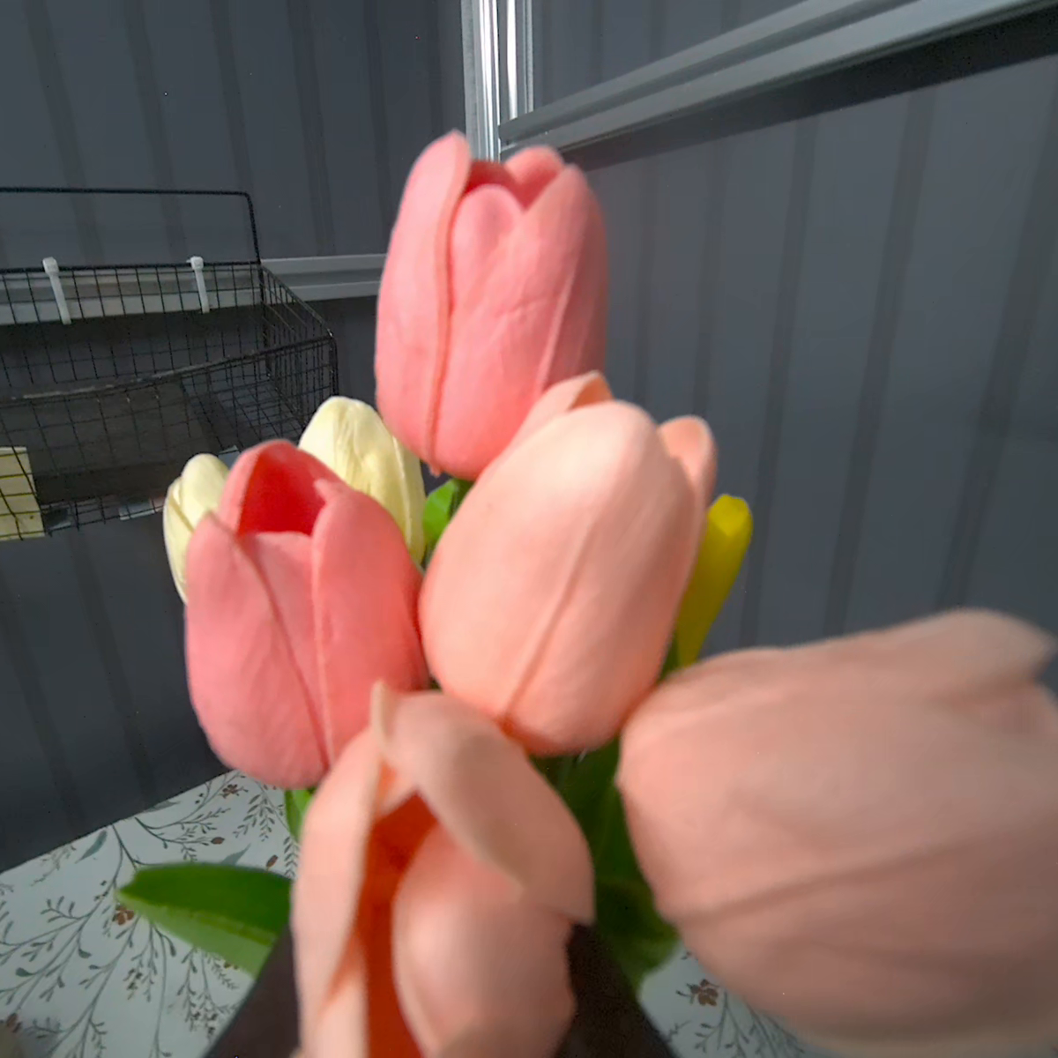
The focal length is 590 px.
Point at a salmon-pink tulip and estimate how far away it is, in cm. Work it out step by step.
Location: (493, 292)
Opposite edges: (380, 289), (605, 331)
Size in pixels = √((605 - 380)² + (331 - 289)²) = 229 px
True size ≈ 3.3 cm
Distance = focal length × true size / size in pixels = 590 × 3.3 / 229 = 8.5 cm
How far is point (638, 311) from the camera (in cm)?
45.5
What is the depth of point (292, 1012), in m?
0.061
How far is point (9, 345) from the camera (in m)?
0.392
